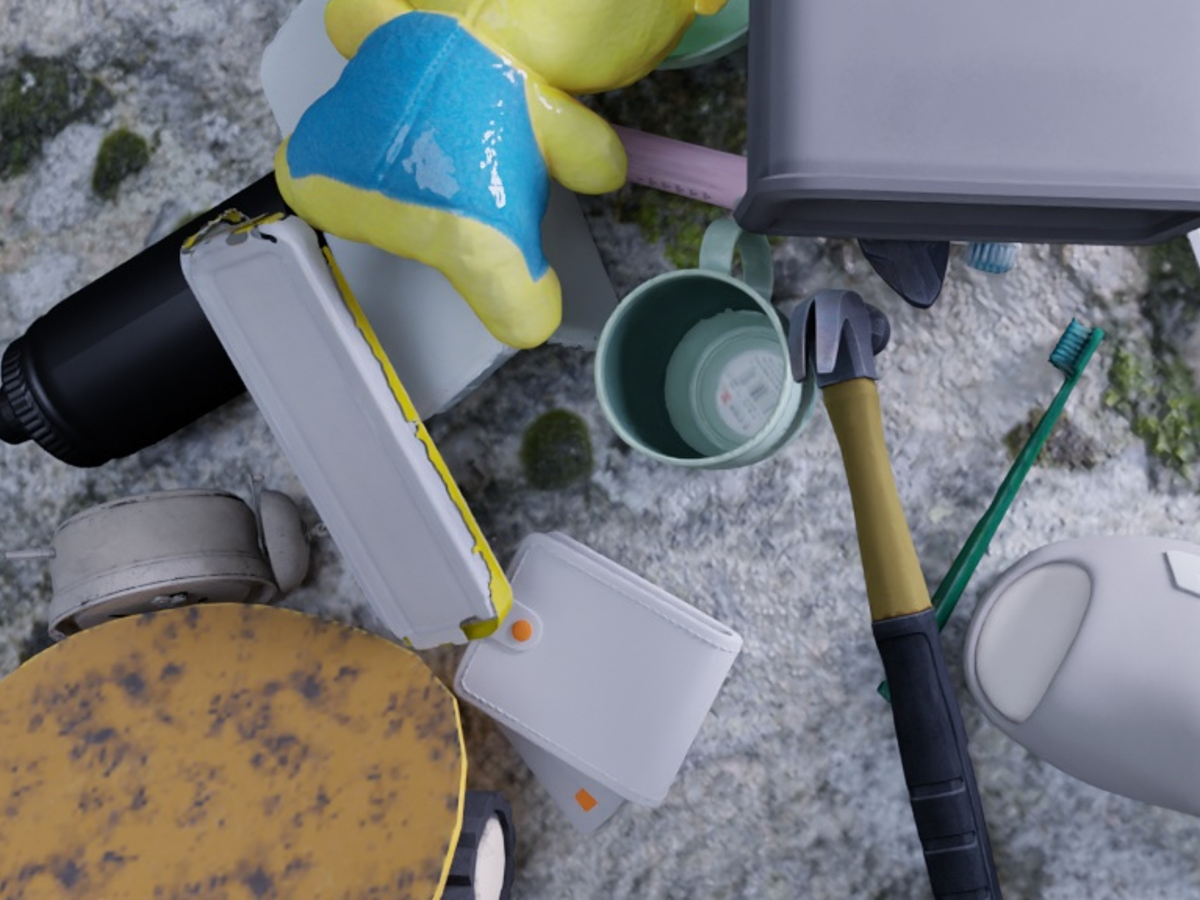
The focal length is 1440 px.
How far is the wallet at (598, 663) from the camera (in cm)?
67.0
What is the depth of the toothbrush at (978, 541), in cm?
63.8
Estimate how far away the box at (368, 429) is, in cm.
63.6
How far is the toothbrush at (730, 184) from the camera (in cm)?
67.7
